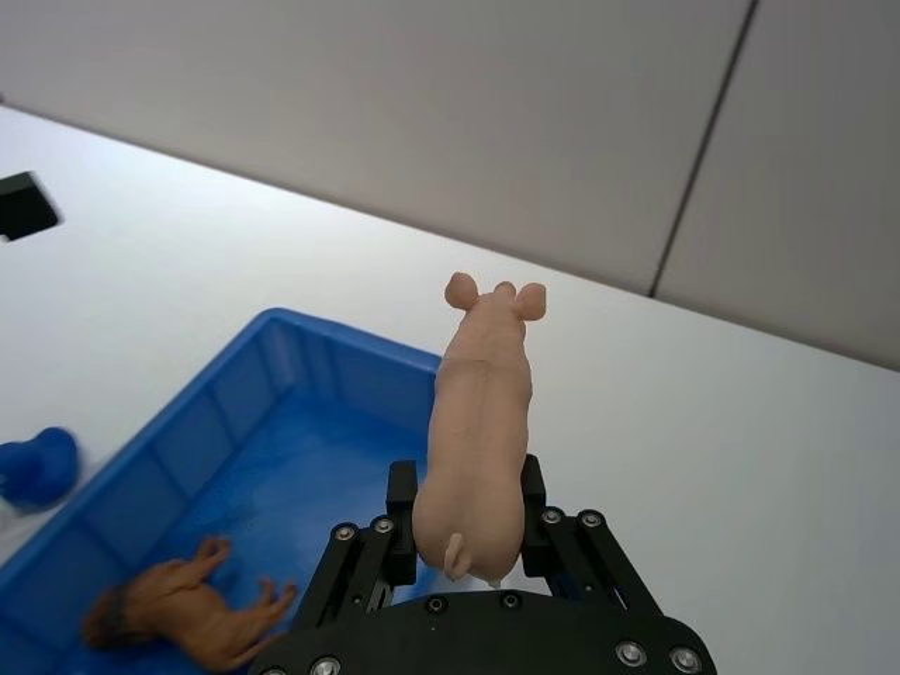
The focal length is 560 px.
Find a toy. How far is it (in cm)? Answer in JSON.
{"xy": [467, 512], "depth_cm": 14.4}
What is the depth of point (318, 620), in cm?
11.7
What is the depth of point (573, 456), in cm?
37.9
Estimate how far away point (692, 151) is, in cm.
41.1
